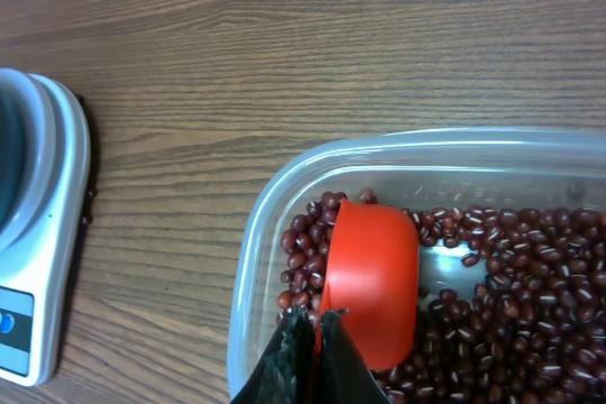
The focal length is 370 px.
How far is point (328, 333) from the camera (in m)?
0.079
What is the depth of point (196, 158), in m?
0.240
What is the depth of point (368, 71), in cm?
20.7
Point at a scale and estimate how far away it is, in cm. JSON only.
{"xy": [16, 269], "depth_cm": 25.0}
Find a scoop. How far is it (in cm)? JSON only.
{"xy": [377, 292], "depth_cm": 12.3}
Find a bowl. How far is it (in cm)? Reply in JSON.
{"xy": [502, 167], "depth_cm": 11.0}
